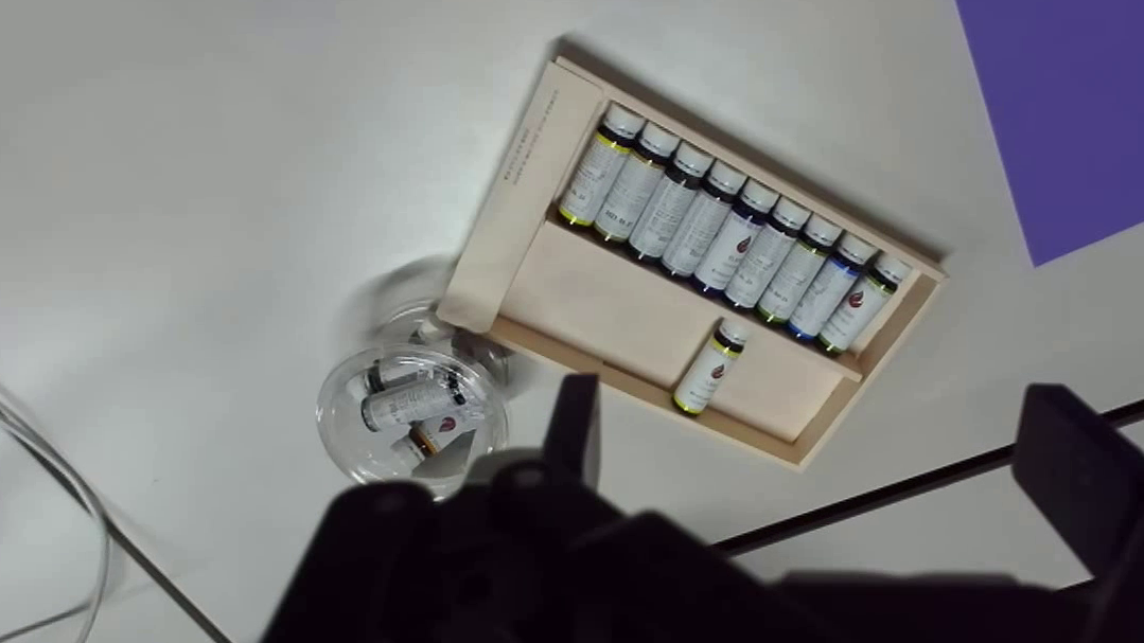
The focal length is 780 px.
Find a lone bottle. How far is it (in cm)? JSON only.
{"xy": [708, 374], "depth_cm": 53.4}
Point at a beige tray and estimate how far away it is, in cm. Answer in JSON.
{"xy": [514, 200], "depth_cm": 47.0}
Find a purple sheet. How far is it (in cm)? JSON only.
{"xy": [1129, 93], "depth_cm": 47.8}
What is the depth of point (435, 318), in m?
0.52
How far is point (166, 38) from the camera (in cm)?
44.5
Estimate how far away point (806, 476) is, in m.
0.61
